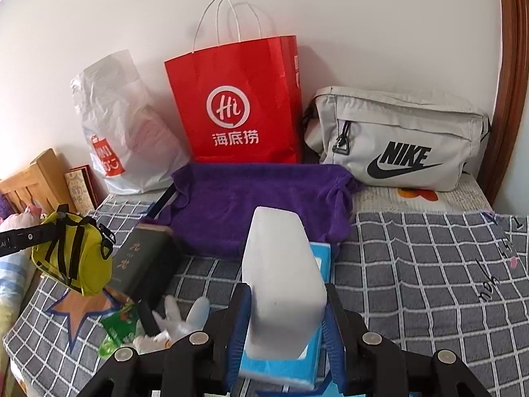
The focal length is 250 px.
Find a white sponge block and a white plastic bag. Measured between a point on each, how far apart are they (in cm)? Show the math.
White sponge block: pixel (281, 273), depth ≈ 11.1 cm
White plastic bag: pixel (135, 151), depth ≈ 42.1 cm
Offset across the image ≈ 33.9 cm
Depth offset = 42.1 − 11.1 = 31.0 cm
Distance = √(offset across the image² + depth offset²) = √(33.9² + 31.0²) = 45.9 cm
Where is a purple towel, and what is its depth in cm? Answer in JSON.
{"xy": [210, 214], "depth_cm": 43.7}
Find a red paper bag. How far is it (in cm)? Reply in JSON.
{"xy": [238, 93], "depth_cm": 39.5}
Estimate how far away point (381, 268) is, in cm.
32.1
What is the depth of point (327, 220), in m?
0.387
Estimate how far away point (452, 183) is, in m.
0.416
